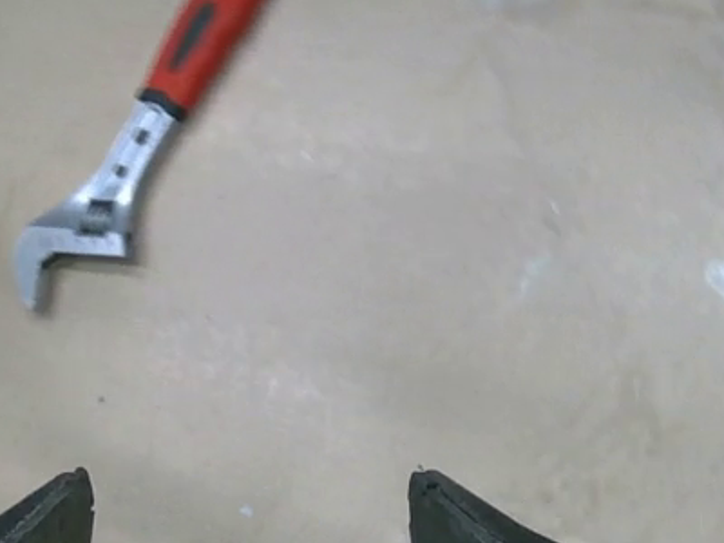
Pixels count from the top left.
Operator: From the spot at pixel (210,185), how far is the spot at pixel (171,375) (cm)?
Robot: ~9.7 centimetres.
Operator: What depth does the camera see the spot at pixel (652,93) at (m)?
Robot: ~0.354 metres.
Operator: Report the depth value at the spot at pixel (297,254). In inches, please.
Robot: ~14.7 inches.
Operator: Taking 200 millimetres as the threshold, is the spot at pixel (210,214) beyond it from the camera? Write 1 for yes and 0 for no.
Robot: 1
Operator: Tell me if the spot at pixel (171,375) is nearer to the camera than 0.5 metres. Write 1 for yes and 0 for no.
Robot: 1
